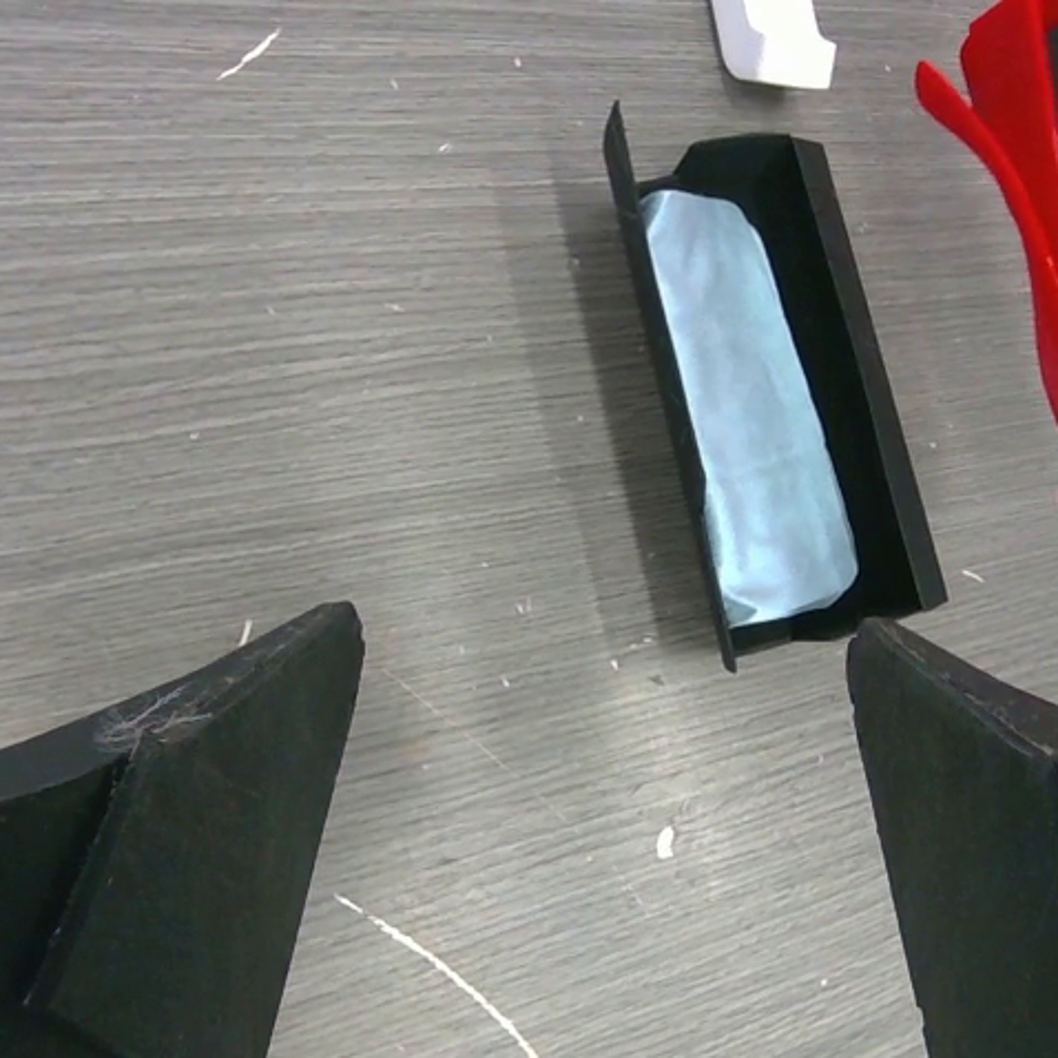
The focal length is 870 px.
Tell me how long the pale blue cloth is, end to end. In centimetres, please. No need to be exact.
14 centimetres
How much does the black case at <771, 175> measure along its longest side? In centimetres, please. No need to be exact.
17 centimetres
